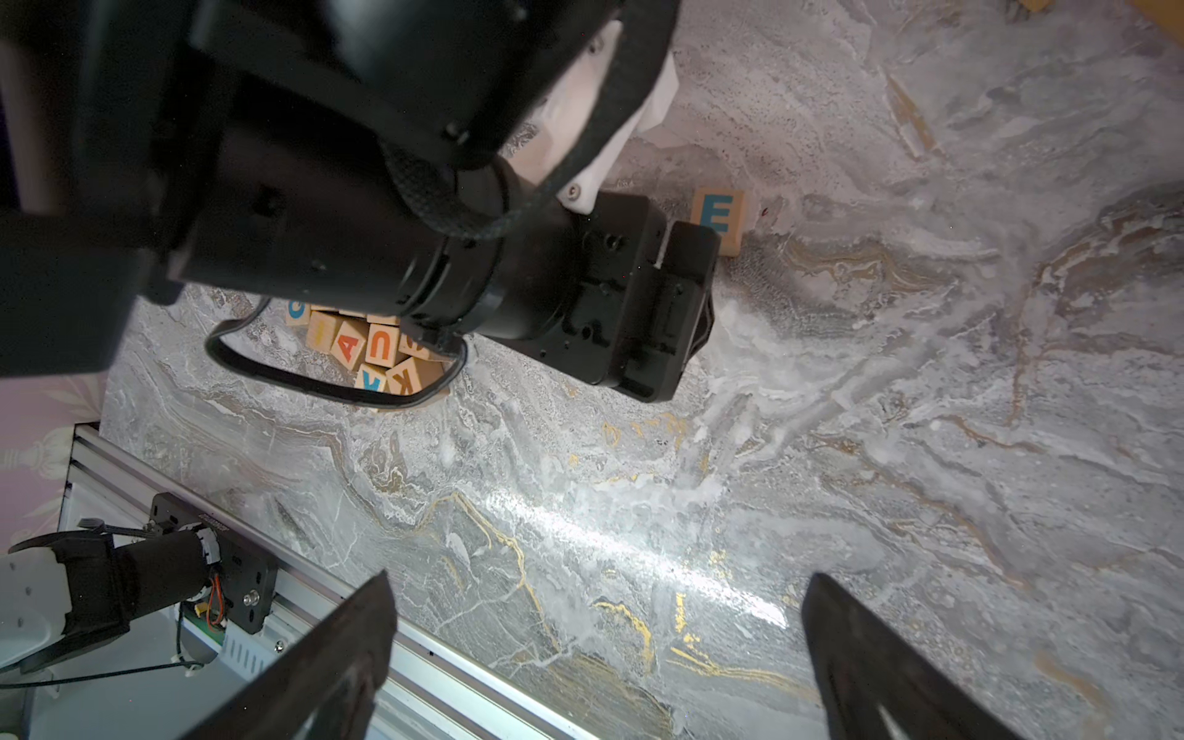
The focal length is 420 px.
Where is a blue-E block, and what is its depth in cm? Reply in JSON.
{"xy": [720, 214], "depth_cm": 24.2}
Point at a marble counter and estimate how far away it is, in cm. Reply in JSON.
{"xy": [897, 416], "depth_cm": 23.3}
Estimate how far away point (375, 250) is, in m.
0.100
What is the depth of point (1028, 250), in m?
0.216
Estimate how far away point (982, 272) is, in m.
0.222
